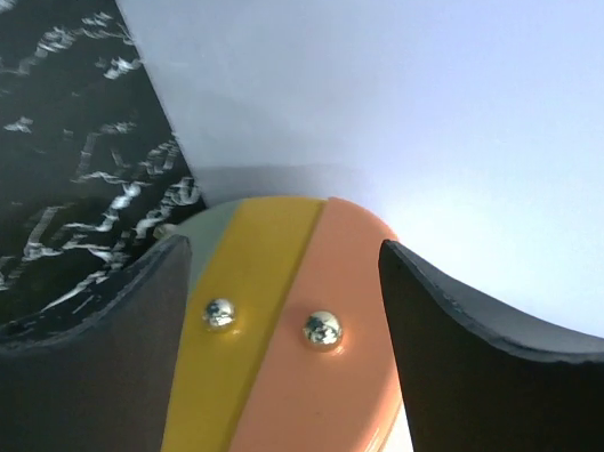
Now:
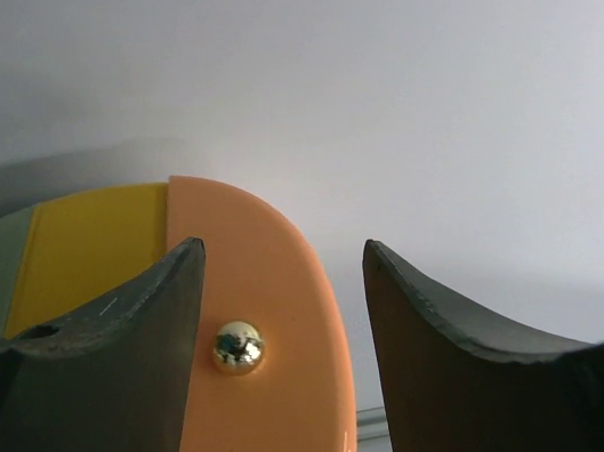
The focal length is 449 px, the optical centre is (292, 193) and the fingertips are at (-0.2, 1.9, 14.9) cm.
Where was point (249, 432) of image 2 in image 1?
[310, 390]
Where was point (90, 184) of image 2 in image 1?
[286, 191]
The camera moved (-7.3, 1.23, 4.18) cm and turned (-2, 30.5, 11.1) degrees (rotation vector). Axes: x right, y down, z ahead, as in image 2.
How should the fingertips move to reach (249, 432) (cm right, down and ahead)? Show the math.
Same point in image 1: (310, 390)
Lens distortion: small
Without the rotation = (310, 390) rotated by (2, -30.5, -11.1) degrees = (98, 408)
Parallax in x = 98 - 249 = -151 px
Pixels from centre = 98 - 292 = -194 px
Depth = (focal length × move right - pixels from centre × move ahead) / parallax = (449 × (-7.3) - (-194) × 4.18) / (-151) = (-3277.7 - (-810.92)) / (-151) = -2466.78 / (-151) = 16.3 cm
Right of the camera = (x - centre x) × depth / focal length = (249 - 292) × 16.3 / 449 = -1.6 cm
Down from the camera = (y - centre y) × depth / focal length = (432 - 193) × 16.3 / 449 = 8.7 cm
Offset = (right, down, depth) - fingertips = (-1.6, 8.7, 16.3) - (-0.2, 1.9, 14.9) = (-1.4, 6.8, 1.4) cm
Is that point where the fingertips would close? no
